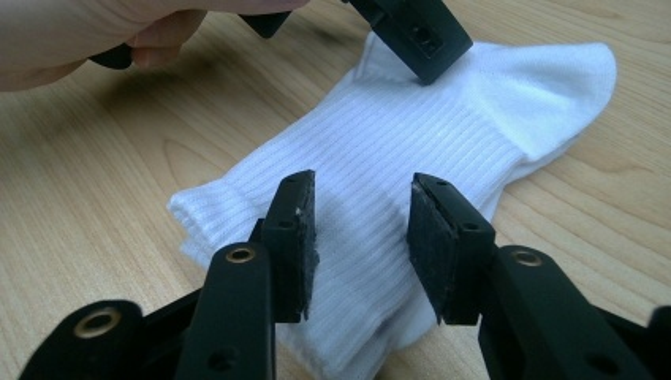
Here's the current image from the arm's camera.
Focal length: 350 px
Given the sock located at (442, 119) and the spot at pixel (597, 27), return the one farther from the camera.
Answer: The spot at pixel (597, 27)
Estimate how far the sock located at (442, 119) lies from the spot at pixel (534, 40) in the physical scene.
Answer: 101 mm
The spot at pixel (353, 70) is how far from the camera?
Answer: 162 mm
Can you tell how far the spot at pixel (114, 295) is from the camera?
Answer: 117 mm
The spot at pixel (611, 193) — depth?
Answer: 131 mm
Check: the spot at pixel (385, 257) nearer than 200 mm to camera? Write 1 for yes and 0 for no.
Answer: 1
